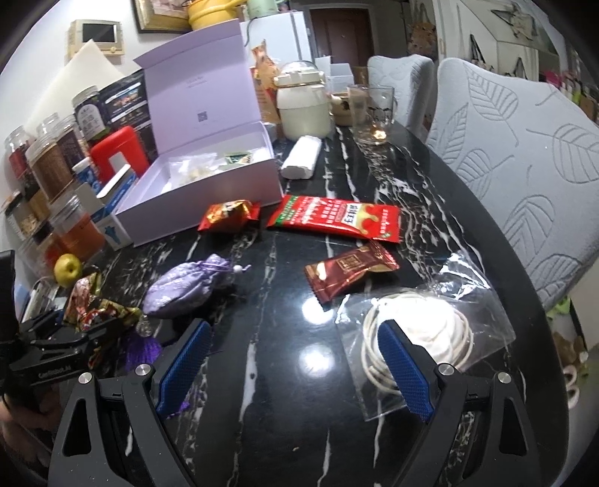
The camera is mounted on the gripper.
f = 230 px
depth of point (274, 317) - 17.1 centimetres
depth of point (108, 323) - 14.9 centimetres
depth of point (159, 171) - 37.2 centimetres
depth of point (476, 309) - 12.0 centimetres
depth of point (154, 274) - 22.8 centimetres
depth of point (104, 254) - 28.0 centimetres
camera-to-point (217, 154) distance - 41.3 centimetres
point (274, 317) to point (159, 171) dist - 38.3 centimetres
